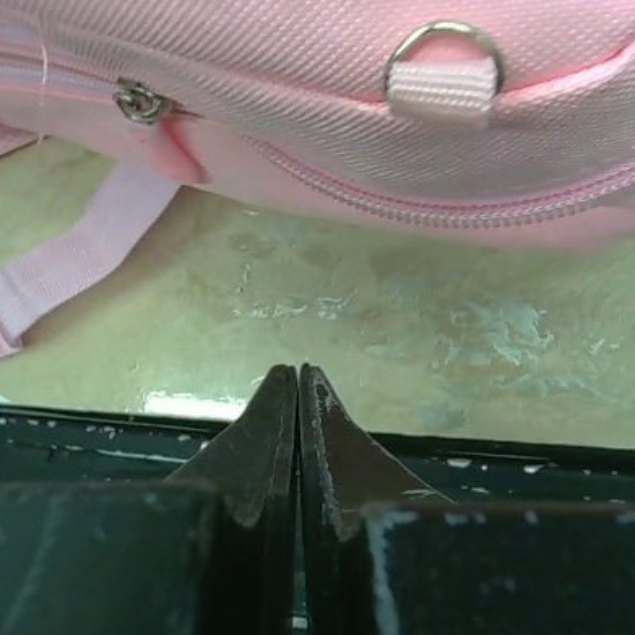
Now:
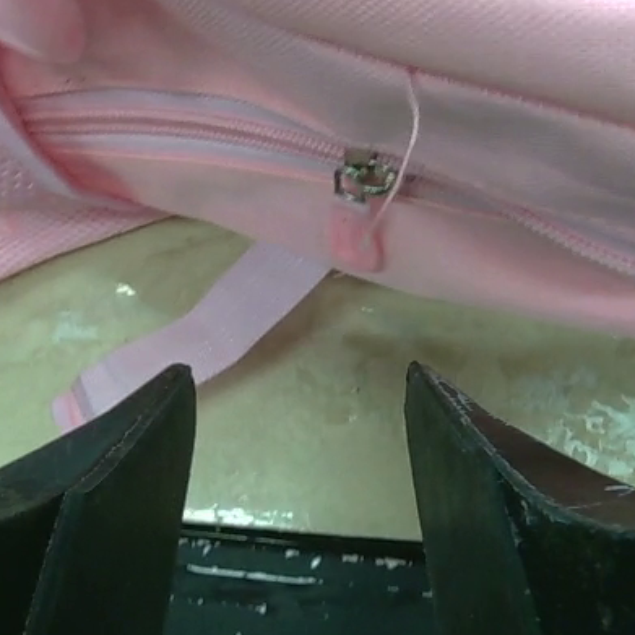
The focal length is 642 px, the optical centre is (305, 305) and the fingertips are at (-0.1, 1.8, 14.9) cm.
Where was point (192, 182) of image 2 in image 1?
[29, 105]
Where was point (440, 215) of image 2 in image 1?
[224, 133]
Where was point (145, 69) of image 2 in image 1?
out of view
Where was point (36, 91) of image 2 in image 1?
out of view
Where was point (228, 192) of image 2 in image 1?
[63, 113]
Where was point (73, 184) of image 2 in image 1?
out of view
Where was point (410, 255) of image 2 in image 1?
[223, 169]
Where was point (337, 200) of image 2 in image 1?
[130, 123]
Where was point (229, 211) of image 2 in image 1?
[76, 131]
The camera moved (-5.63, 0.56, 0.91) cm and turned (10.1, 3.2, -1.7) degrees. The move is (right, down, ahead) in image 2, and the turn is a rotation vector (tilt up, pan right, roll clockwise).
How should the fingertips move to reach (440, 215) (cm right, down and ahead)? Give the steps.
In image 1: (224, 133)
Lens distortion: small
Without the rotation = (224, 133) rotated by (-10.1, -3.2, 1.7) degrees = (194, 246)
Shift in x = 194 - 440 = -246 px
Pixels from centre = 194 - 305 = -111 px
Depth = (focal length · move right - pixels from centre · move ahead) / shift = (642 · (-5.63) - (-111) · 0.91) / (-246) = (-3614.46 - (-101.01)) / (-246) = -3513.45 / (-246) = 14.3 cm
Right of the camera = (x - centre x) · depth / focal length = (440 - 305) · 14.3 / 642 = 3.0 cm
Down from the camera = (y - centre y) · depth / focal length = (215 - 305) · 14.3 / 642 = -2.0 cm
From the fingertips = (right, down, depth) - fingertips = (3.0, -2.0, 14.3) - (-0.1, 1.8, 14.9) = (3.1, -3.8, -0.6) cm
Between the fingers? no
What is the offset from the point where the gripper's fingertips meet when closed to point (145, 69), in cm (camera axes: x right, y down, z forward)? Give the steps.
In image 1: out of view, so can't triangulate
Depth ≈ 13.9 cm
Right of the camera = (x - centre x) · depth / focal length = (145 - 305) · 13.9 / 642 = -3.5 cm
Down from the camera = (y - centre y) · depth / focal length = (69 - 305) · 13.9 / 642 = -5.1 cm
From the fingertips = (right, down, depth) - fingertips = (-3.5, -5.1, 13.9) - (-0.1, 1.8, 14.9) = (-3.4, -6.9, -1.0) cm
Between the fingers? no
